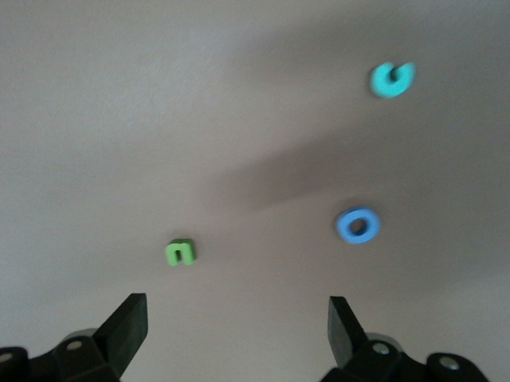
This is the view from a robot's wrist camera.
[request] Suppose the image is rotated 180 degrees. Which of the teal letter at <390, 78> or the small green letter at <181, 251> would end up nearer the bottom edge?
a: the teal letter
b: the small green letter
[reply] a
[request] After swapping the teal letter at <390, 78> with the small green letter at <181, 251>, is the small green letter at <181, 251> on the right or left side of the teal letter at <390, 78>, as seen by the camera?
a: right
b: left
[reply] a
[request] If I draw an arrow from the gripper to the teal letter at <390, 78>, does it point right or left?
a: left
b: right
[reply] b
